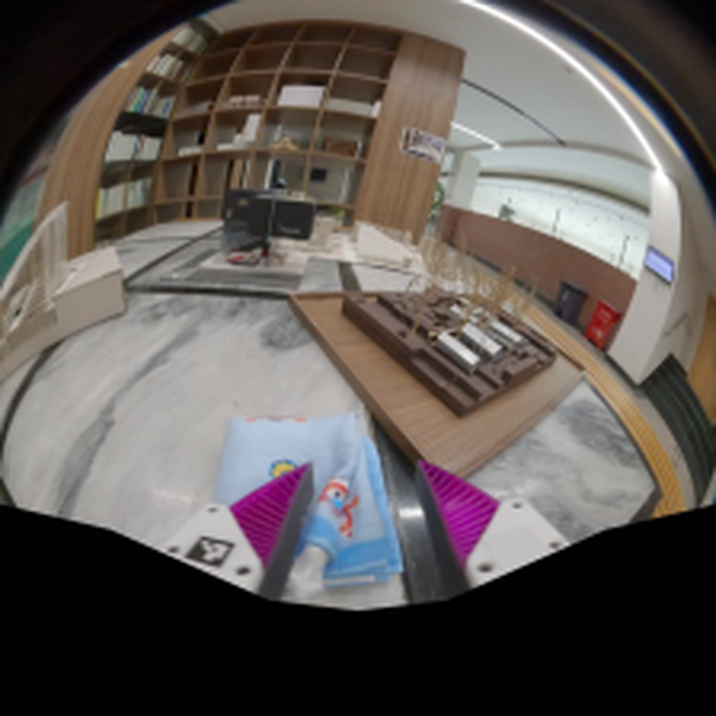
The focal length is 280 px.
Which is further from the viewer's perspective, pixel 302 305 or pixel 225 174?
pixel 225 174

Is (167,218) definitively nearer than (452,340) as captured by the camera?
No

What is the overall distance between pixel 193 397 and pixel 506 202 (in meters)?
7.733

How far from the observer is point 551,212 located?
4319mm

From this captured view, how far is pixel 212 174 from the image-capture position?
2.265 metres

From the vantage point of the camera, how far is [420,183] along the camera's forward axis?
2.351m

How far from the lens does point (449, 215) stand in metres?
6.193

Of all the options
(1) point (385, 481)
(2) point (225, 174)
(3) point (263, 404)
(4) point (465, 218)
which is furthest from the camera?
(4) point (465, 218)

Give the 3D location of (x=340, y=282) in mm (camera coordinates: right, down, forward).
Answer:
(-46, -189, 692)

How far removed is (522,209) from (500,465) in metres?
7.154

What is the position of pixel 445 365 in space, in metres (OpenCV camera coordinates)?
(0.117, 0.012, 0.363)

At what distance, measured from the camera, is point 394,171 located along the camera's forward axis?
89.41 inches

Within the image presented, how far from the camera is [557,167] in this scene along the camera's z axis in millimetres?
3562

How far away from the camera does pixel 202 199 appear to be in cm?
221.2

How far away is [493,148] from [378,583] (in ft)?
25.407

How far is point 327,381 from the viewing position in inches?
13.75

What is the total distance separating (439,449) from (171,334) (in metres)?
0.409

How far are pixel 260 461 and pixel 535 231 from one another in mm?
5841

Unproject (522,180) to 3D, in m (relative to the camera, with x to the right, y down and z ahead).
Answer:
(4.027, -4.339, 4.889)

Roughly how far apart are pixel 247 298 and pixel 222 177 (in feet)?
9.738

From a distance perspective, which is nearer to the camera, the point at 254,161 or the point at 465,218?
the point at 254,161

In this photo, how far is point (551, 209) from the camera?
14.079ft

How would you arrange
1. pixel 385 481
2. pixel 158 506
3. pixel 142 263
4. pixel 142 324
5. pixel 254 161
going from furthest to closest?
pixel 254 161 → pixel 142 263 → pixel 142 324 → pixel 385 481 → pixel 158 506
